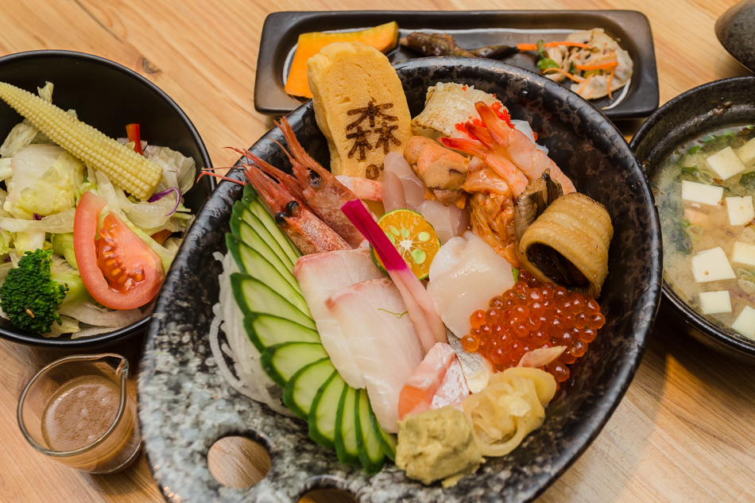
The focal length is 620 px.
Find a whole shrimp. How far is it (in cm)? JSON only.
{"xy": [507, 151], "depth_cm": 24.1}
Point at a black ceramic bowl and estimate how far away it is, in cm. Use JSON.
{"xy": [305, 463], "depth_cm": 20.1}
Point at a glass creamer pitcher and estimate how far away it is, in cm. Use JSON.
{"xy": [82, 412], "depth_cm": 26.5}
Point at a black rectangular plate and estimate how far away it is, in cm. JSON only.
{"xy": [467, 39], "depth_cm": 35.4}
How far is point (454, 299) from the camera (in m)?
0.229
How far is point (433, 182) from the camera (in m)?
0.243
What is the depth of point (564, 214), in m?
0.223
